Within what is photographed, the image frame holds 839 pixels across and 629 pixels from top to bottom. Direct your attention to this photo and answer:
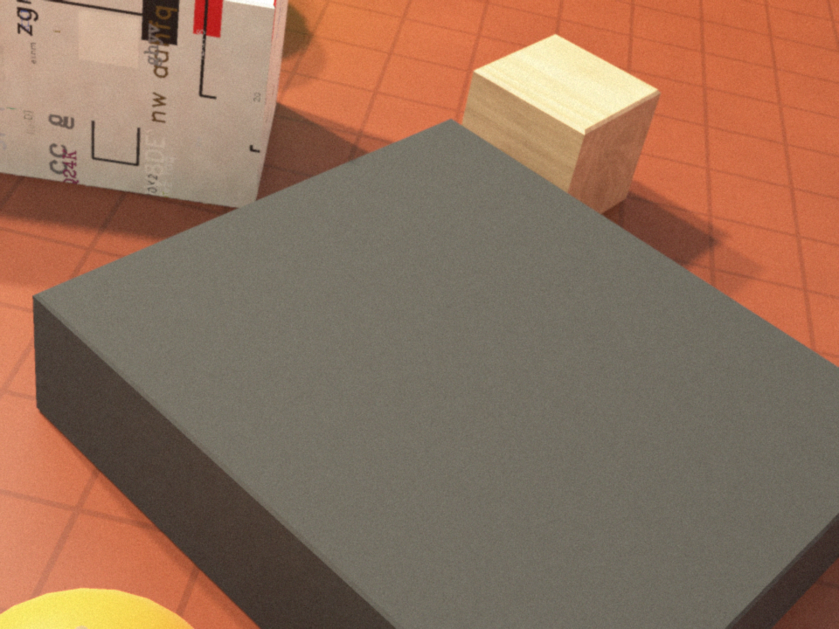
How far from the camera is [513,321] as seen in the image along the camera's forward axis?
332 millimetres

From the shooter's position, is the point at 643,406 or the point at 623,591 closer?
the point at 623,591

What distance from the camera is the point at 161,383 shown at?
29.3cm

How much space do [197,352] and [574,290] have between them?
0.348 feet

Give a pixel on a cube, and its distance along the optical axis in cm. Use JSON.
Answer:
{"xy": [565, 118], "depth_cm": 40.5}

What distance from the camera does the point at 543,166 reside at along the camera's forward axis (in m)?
0.418

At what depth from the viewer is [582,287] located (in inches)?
13.71

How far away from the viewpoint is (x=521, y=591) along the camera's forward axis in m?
0.264

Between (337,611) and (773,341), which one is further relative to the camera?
(773,341)

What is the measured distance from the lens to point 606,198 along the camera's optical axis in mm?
445

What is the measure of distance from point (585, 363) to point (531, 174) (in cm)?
8.5

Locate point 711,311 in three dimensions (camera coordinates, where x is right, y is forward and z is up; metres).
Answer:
(0.081, 0.350, 0.001)

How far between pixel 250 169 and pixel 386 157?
51 mm

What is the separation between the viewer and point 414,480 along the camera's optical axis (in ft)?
0.928

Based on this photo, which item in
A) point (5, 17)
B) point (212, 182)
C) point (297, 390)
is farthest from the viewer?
point (212, 182)

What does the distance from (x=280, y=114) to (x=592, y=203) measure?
120mm

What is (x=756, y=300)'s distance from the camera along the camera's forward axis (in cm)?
42.7

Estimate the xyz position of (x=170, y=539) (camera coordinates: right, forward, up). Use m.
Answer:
(-0.061, 0.308, -0.055)
